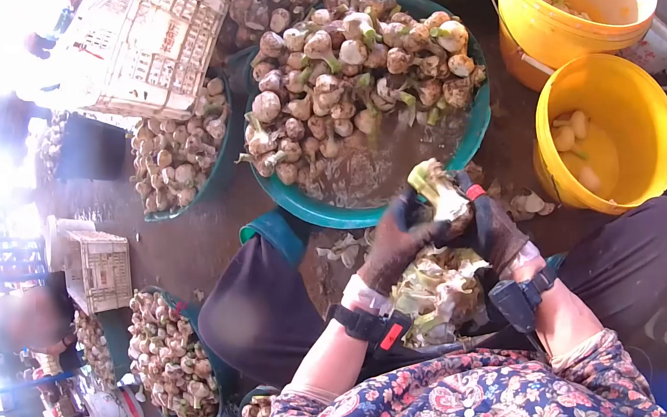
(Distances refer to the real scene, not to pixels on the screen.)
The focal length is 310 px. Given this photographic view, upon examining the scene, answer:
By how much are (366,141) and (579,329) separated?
53.1 cm

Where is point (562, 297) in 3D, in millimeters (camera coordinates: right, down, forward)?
(268, 109, 287)

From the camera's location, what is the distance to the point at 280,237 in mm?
610

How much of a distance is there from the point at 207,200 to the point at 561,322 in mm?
1073

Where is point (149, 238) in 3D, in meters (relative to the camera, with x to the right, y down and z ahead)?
(-0.875, 0.136, 1.274)

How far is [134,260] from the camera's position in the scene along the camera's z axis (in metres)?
1.352

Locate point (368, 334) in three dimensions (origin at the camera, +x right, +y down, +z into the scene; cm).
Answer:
(4.0, 15.8, 36.9)

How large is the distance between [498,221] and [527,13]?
0.321 meters

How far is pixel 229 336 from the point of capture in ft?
1.555

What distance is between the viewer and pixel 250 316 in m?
0.493

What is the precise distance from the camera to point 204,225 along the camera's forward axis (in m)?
1.037

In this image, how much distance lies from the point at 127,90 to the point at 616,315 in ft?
3.060

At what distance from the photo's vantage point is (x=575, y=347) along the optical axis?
25.3 centimetres

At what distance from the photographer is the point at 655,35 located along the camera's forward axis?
31.0cm

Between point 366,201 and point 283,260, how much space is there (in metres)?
0.212

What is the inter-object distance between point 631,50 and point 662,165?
0.368m

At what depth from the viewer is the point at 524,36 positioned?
41.0 cm

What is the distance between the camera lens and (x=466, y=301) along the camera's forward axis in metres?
0.545
